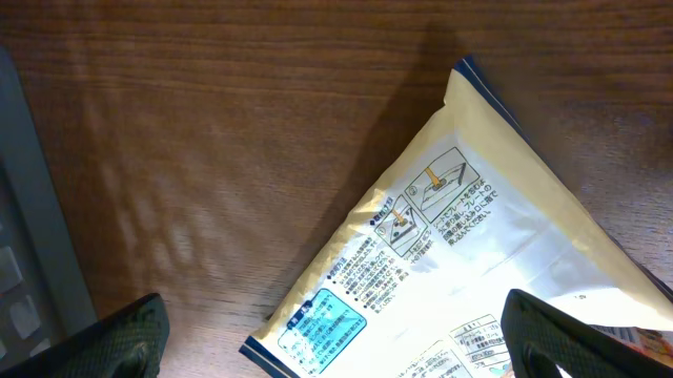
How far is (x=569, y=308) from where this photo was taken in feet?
0.456

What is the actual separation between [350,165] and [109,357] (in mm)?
137

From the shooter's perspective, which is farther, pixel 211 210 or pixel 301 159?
pixel 211 210

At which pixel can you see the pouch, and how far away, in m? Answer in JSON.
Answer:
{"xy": [462, 261], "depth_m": 0.142}

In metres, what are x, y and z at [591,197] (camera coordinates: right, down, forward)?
(0.125, 0.004, 0.166)

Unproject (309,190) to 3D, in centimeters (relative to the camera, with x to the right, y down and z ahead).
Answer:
(-1.6, 0.0, 19.8)

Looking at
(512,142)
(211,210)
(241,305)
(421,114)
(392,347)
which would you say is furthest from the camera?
(241,305)

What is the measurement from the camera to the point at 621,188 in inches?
6.35

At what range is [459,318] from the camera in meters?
0.162

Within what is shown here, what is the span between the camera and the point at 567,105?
6.07 inches

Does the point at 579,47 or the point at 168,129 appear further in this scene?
the point at 168,129

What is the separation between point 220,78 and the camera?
0.609ft

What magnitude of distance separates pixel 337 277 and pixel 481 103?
11.7 cm

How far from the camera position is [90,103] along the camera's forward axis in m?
0.210

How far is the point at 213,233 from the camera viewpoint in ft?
0.741

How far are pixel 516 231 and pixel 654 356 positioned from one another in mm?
117

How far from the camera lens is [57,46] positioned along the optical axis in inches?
7.91

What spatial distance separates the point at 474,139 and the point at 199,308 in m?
0.226
